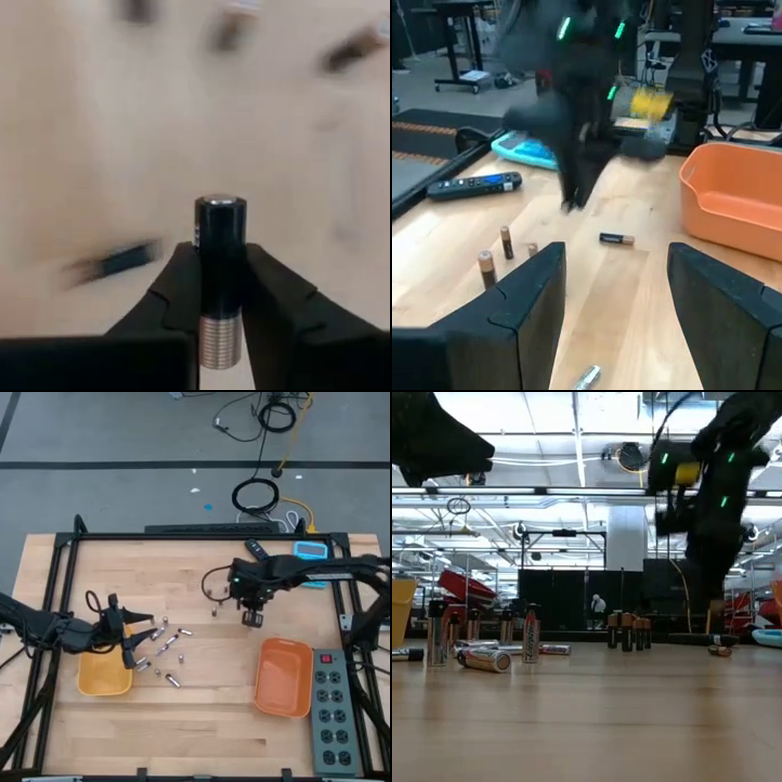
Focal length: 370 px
Along the camera's viewing axis, pixel (250, 84) is 167 millimetres out.
Behind the small dark battery at (219, 237), at a greater camera distance, sits pixel (122, 164), by 68 millimetres.
The camera is separated from pixel (287, 334) by 66 millimetres.
In this photo, of pixel (162, 60) and pixel (293, 280), the one closer to the camera is pixel (293, 280).
Measured from the camera, pixel (122, 154) is 168 millimetres away.
